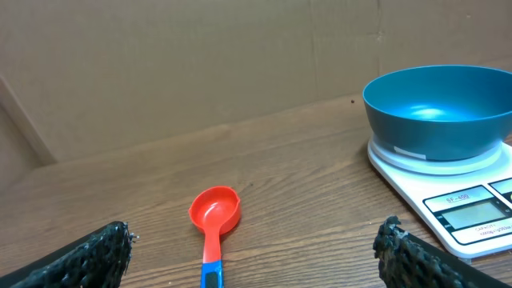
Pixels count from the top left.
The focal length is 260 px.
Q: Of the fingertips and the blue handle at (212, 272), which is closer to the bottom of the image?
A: the blue handle at (212, 272)
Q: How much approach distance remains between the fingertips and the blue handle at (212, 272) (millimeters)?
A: 107 millimeters
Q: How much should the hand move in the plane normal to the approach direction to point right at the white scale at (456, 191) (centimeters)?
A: 21.3 centimeters to the right, then 9.4 centimeters down
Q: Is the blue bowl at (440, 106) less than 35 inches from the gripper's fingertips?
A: yes
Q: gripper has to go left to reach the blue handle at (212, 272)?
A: yes
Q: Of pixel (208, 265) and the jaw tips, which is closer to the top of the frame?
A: the jaw tips
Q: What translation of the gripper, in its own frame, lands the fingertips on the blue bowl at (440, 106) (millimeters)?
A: 265 millimeters to the right, then 43 millimeters down, then 290 millimeters forward
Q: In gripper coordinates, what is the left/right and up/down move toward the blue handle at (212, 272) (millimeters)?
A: 45 millimeters to the left, then 158 millimeters down
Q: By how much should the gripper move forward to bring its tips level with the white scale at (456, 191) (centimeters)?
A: 15.4 centimeters
